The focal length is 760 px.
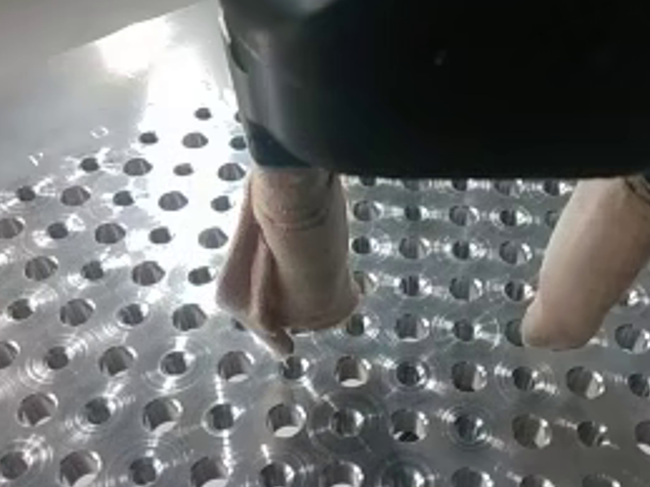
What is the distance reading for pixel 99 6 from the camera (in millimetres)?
312

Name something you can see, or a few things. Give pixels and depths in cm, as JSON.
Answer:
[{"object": "worktop", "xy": [53, 342], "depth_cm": 19.7}]

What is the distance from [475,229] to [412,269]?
2.4 cm

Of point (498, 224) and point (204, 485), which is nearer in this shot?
point (204, 485)

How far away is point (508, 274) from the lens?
0.205 metres

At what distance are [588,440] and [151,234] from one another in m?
0.130

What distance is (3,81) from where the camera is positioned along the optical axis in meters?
0.276

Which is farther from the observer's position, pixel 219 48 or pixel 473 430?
pixel 219 48

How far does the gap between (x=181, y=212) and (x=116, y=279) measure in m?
0.029

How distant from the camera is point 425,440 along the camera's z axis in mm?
172

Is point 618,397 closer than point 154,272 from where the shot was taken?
Yes

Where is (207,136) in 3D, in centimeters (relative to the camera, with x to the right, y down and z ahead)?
(-3.8, -3.4, 25.1)

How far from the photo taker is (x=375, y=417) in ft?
0.580

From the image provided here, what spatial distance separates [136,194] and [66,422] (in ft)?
0.250

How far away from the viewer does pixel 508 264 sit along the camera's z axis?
208 millimetres

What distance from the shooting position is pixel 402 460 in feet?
0.554

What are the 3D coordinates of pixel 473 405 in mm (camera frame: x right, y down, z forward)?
(35, 38, 178)

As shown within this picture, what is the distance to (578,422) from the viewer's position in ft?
0.566
